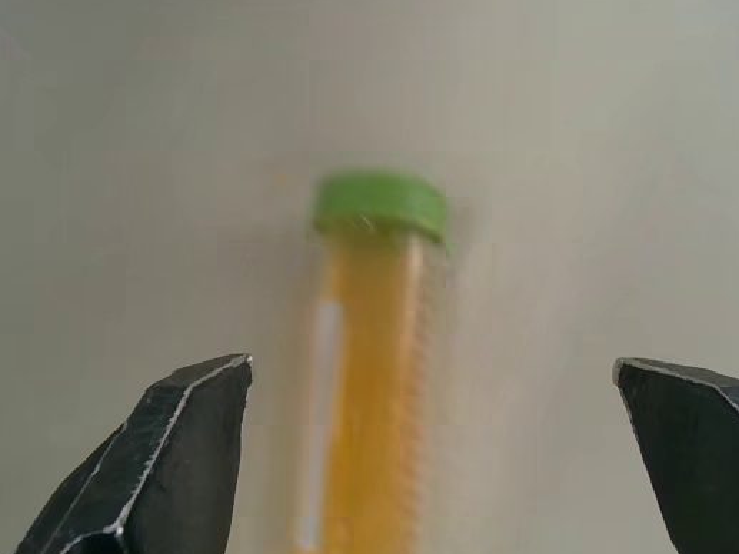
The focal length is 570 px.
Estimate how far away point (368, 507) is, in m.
0.133
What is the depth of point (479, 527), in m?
0.148
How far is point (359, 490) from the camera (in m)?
0.133
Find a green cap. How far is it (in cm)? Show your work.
Position in the image: (373, 196)
Opposite edges: (319, 197), (446, 210)
Span in the image = sqrt((446 - 319)^2 + (210 - 197)^2) = 128 px
Real span ≈ 3.3 cm
Distance = focal length * real span / span in the image = 570 * 3.3 / 128 = 14.7 cm
